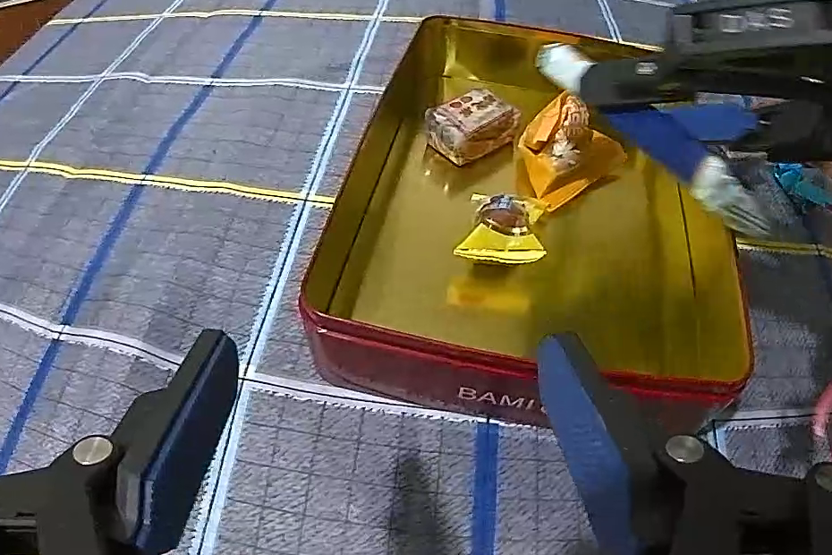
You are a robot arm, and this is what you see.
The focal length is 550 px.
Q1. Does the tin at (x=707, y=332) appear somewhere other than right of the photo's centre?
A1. No

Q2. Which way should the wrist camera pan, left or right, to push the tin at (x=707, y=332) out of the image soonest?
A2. Left

